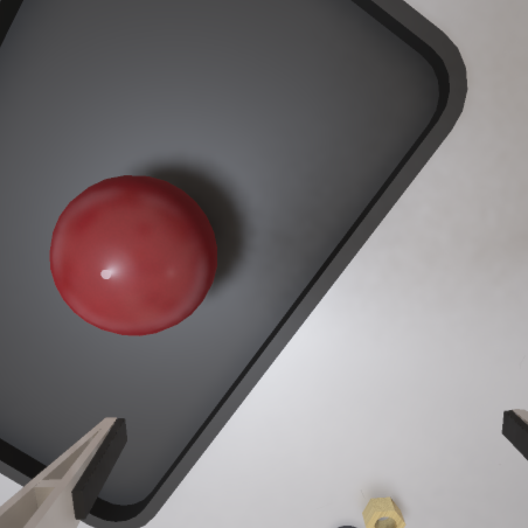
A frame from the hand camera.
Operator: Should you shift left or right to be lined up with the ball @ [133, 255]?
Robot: Left
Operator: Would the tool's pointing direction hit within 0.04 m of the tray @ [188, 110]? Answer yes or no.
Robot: No
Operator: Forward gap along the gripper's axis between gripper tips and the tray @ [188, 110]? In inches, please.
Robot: 4.4 in
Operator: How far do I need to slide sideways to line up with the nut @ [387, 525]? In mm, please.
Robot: Right 59 mm
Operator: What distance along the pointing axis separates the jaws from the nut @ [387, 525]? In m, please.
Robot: 0.113 m
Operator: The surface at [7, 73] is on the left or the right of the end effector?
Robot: Left
